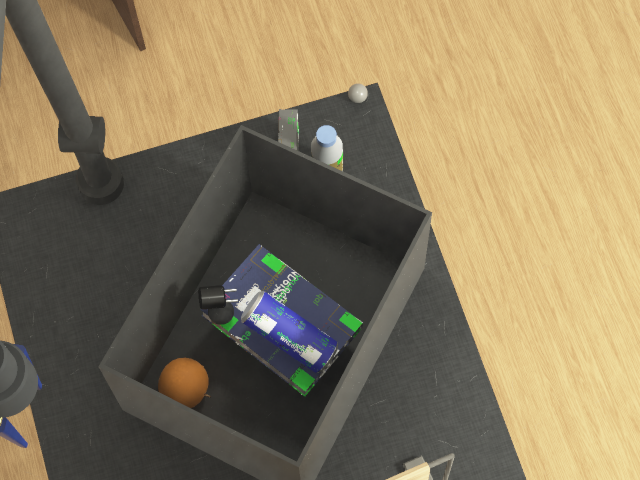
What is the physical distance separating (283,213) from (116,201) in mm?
262

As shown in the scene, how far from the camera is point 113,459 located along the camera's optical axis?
6.785 ft

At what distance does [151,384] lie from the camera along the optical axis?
2106mm

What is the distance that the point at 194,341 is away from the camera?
2.130 metres

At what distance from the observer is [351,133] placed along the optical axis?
225.8 centimetres

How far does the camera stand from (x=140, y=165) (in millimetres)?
2243

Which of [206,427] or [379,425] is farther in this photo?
[379,425]

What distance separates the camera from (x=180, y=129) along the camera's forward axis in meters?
3.164

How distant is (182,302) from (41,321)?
0.219 metres

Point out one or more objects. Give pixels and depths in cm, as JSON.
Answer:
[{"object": "can", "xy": [289, 332], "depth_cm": 195.2}, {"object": "charger", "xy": [214, 297], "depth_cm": 198.0}]

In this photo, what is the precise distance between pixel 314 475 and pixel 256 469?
0.087m

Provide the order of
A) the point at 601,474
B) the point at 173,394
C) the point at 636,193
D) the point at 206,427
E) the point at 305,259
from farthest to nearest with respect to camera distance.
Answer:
the point at 636,193 > the point at 601,474 > the point at 305,259 > the point at 173,394 > the point at 206,427

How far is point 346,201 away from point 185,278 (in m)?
0.260

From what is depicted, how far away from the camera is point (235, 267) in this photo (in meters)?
2.173

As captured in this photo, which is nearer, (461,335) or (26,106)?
(461,335)

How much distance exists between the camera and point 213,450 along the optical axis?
2026 mm

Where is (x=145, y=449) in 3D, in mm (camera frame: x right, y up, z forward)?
(-254, -305, 2073)

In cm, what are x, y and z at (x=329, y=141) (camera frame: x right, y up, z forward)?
(1.4, 14.6, 210.5)
